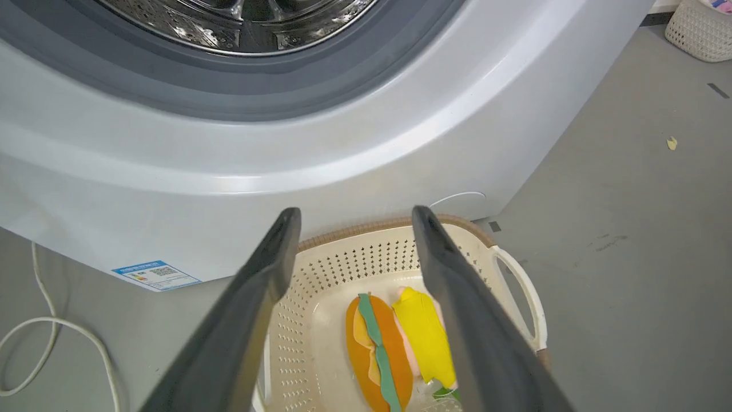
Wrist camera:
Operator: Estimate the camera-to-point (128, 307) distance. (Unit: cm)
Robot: 47.2cm
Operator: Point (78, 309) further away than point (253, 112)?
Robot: yep
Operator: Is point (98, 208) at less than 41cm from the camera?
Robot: yep
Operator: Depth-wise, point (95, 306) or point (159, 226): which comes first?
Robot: point (159, 226)
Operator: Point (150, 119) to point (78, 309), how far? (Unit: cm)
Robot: 48.7cm
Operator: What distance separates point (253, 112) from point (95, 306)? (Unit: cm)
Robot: 51.5cm
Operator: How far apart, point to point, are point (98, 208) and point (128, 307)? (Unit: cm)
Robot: 31.3cm
